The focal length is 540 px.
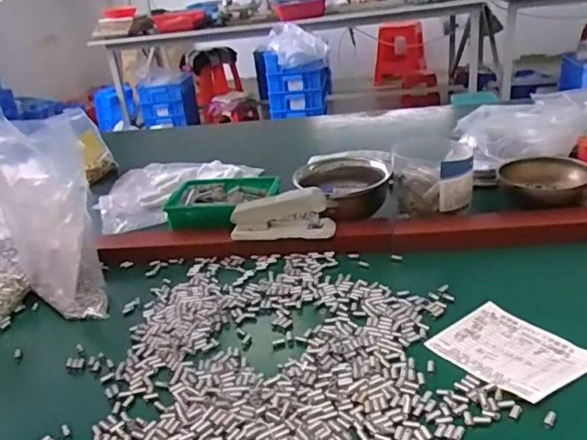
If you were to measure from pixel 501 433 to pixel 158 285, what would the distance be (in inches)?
15.53

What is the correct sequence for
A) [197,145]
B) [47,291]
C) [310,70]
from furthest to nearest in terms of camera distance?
[310,70] → [197,145] → [47,291]

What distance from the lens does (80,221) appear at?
1.876 feet

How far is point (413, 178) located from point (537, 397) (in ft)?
1.081

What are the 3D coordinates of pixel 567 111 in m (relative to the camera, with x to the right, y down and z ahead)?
(0.359, -0.142, 0.710)

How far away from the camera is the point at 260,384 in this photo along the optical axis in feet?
1.490

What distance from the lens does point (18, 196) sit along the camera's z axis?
59.0 centimetres

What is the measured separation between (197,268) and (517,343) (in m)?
0.357

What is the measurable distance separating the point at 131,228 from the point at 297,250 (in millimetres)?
282

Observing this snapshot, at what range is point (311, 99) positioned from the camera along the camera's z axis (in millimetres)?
2624

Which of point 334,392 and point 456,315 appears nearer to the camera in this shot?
point 334,392

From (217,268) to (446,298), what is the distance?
0.266m

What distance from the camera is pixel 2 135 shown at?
58.6 centimetres

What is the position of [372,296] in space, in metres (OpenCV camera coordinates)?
(0.081, 0.078, 0.549)

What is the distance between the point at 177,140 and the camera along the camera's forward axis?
117.2cm

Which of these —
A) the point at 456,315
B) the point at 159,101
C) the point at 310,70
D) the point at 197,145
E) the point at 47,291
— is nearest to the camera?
the point at 456,315

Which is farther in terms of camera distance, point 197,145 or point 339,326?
point 197,145

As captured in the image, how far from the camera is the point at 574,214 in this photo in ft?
2.137

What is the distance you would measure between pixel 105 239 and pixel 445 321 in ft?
1.513

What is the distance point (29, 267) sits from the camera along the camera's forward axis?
2.070 ft

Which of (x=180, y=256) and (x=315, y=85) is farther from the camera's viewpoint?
(x=315, y=85)

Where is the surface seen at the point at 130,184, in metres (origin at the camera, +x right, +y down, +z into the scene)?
(-0.273, -0.059, 0.892)

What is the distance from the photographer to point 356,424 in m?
0.406
